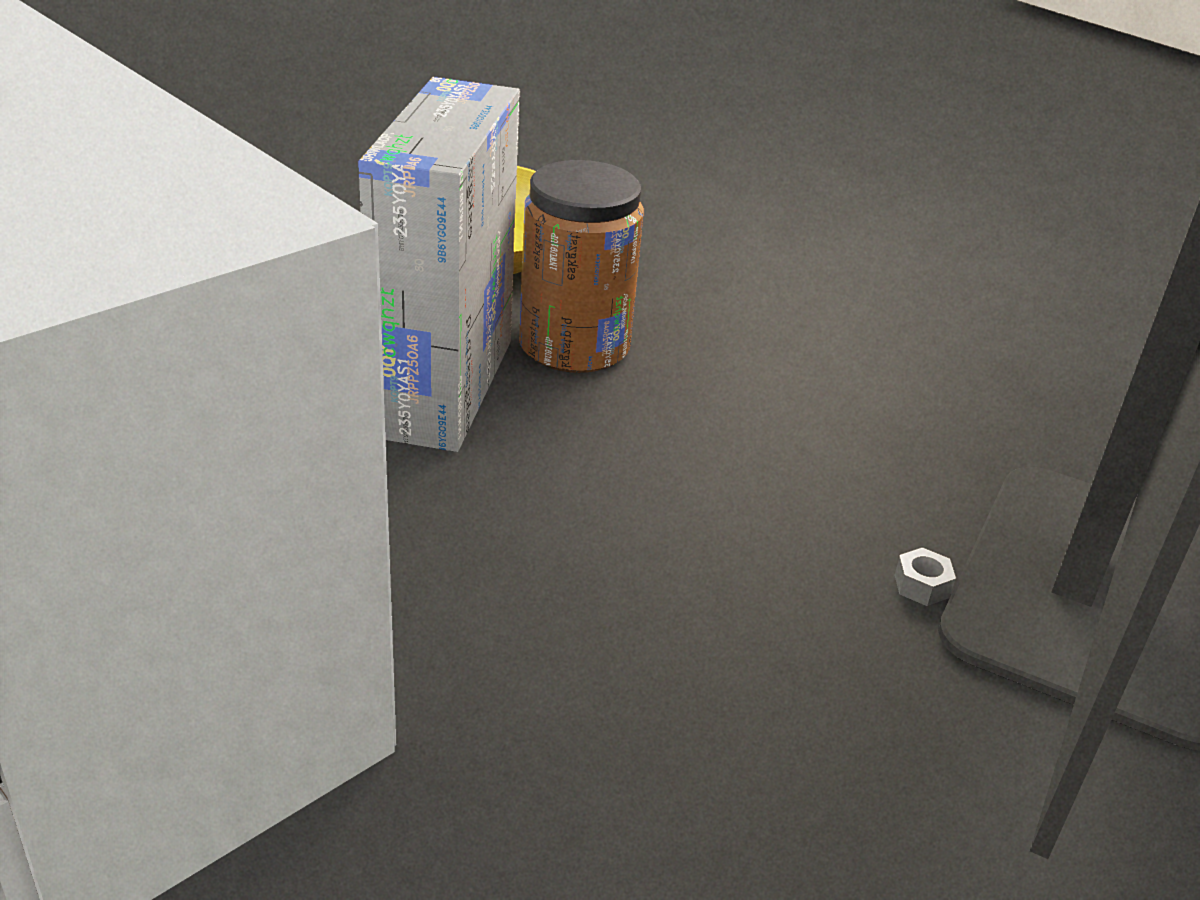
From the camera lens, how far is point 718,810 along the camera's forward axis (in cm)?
64.6

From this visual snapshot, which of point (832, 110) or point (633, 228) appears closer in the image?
point (633, 228)

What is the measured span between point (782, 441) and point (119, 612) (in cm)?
54.5

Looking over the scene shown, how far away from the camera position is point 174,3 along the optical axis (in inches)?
64.70

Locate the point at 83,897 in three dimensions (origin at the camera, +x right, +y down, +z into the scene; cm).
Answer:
(-22.7, 19.6, 54.9)

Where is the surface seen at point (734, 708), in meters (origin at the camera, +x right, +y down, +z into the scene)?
(0.076, 0.145, 0.704)

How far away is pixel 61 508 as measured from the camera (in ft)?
1.462

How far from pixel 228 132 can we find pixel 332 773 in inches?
12.42

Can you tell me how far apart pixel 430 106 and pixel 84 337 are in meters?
0.472

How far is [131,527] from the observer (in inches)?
18.56

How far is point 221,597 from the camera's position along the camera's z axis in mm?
521

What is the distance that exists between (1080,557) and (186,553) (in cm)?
53.3

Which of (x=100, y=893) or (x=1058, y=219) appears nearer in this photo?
(x=100, y=893)

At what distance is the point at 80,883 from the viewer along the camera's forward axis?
54.3 centimetres

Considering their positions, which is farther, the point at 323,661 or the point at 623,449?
the point at 623,449

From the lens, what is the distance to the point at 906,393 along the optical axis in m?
0.988

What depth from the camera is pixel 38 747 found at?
1.609 ft
